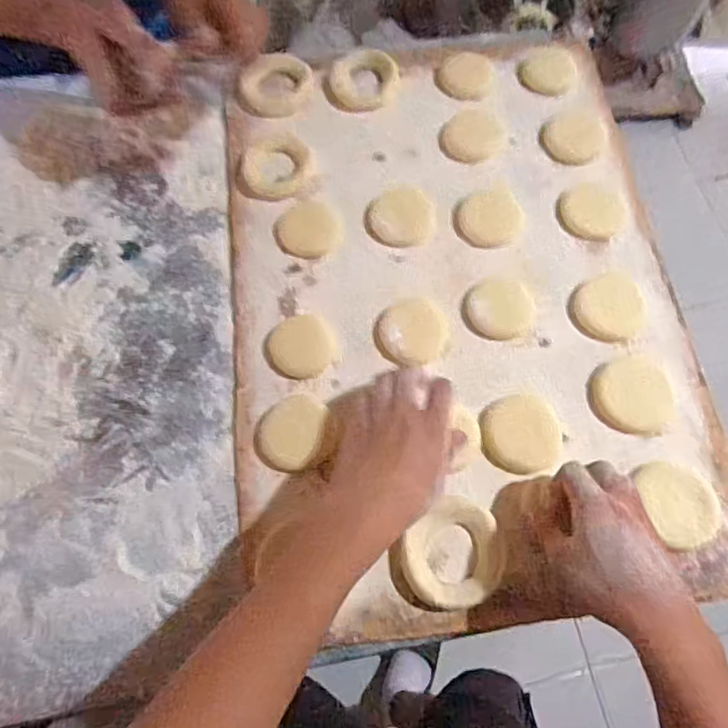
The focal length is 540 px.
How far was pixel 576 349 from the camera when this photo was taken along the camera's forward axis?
0.49 meters

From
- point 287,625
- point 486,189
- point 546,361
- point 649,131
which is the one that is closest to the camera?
point 287,625

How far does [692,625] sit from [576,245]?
343 millimetres

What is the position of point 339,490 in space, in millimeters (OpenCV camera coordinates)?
(-17, 87, 374)

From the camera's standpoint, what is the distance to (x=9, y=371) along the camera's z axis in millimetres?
486

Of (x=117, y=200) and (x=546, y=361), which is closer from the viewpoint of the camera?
(x=546, y=361)

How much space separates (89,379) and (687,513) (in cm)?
52.6

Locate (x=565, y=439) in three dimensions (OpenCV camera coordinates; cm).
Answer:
(17.2, 6.4, 46.2)

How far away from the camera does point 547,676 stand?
0.96m

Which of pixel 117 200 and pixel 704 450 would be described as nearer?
pixel 704 450

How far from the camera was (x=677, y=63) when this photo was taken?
1659 millimetres

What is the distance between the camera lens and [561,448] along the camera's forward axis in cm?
45.7

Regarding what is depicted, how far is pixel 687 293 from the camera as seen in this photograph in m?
1.82

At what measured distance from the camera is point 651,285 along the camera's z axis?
512 millimetres

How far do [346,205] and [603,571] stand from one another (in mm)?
392

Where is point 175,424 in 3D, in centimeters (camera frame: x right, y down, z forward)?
(-16.7, 5.4, 47.9)

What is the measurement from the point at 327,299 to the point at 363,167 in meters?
0.15

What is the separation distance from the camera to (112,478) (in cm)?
46.1

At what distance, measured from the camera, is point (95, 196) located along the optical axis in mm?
558

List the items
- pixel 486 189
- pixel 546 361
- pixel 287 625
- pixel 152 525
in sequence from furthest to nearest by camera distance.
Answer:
pixel 486 189, pixel 546 361, pixel 152 525, pixel 287 625

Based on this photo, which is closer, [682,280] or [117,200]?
[117,200]

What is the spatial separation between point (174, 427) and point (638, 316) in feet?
1.43

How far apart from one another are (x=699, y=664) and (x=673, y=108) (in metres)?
1.87
